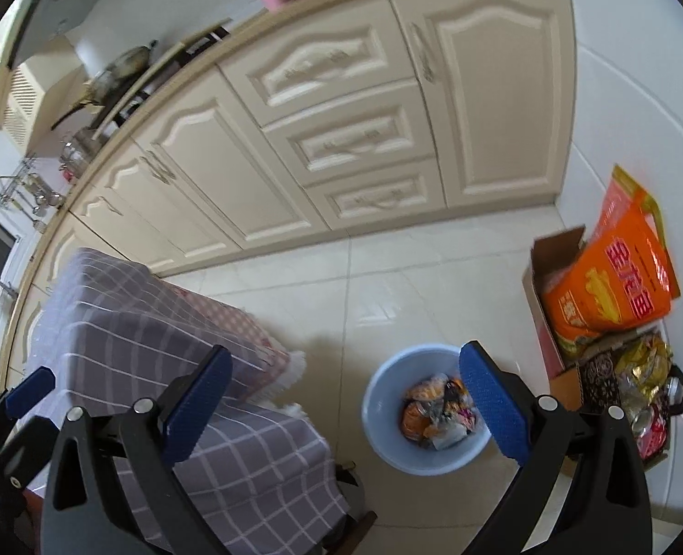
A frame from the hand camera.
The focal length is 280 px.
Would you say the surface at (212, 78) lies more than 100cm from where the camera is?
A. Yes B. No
B
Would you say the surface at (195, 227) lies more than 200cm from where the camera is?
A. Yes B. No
B
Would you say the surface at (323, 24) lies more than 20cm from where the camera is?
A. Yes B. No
A
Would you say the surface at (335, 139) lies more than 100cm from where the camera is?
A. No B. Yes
A
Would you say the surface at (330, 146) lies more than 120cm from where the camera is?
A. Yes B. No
B
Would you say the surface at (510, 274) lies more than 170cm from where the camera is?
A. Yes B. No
B
